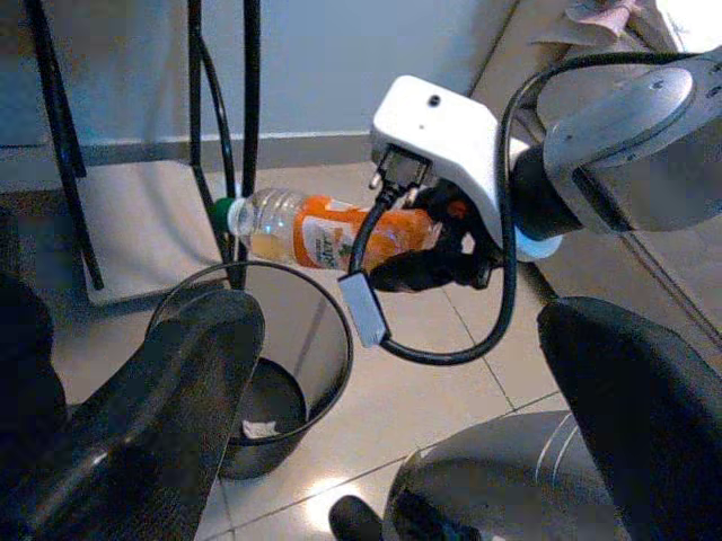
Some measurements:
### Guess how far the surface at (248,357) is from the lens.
approx. 0.093 metres

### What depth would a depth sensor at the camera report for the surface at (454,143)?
approx. 0.199 metres

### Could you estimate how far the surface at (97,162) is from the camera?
approx. 0.885 metres

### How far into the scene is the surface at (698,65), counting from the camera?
approx. 0.174 metres

